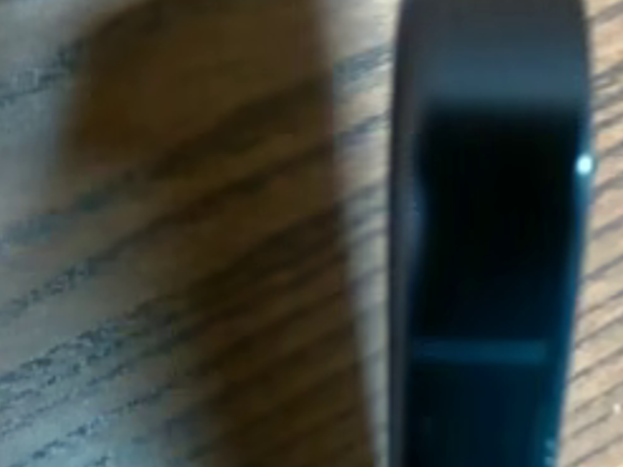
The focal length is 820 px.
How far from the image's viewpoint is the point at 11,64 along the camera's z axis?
11.5 centimetres

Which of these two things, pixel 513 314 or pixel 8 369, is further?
pixel 8 369

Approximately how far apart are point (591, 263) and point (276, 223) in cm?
6.8

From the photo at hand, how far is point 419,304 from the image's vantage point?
1.81 inches

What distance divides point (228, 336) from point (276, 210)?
22 mm

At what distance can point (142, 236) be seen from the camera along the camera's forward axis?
0.127 meters

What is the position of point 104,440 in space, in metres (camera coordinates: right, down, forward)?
(-0.032, 0.033, 0.135)

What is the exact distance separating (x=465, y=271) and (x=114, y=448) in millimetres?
104

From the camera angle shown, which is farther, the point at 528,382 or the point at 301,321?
the point at 301,321

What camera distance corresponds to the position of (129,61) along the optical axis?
0.120 meters

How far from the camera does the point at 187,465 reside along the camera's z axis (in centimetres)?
14.1

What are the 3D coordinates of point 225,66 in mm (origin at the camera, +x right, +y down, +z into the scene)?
(-12, -24, 125)

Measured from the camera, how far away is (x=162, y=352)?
13.4 centimetres

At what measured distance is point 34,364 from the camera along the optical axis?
12.7cm

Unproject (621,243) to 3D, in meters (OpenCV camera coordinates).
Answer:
(0.064, 0.002, 0.163)

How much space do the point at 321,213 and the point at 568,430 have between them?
0.263ft

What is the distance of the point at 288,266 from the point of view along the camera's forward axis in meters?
0.137

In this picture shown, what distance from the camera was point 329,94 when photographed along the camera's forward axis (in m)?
0.132

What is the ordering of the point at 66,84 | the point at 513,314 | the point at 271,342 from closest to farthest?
the point at 513,314, the point at 66,84, the point at 271,342

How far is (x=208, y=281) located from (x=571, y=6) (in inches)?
3.73

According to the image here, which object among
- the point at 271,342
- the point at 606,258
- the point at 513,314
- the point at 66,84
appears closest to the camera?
the point at 513,314

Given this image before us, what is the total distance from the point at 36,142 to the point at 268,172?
0.110ft

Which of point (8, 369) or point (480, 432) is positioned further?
point (8, 369)
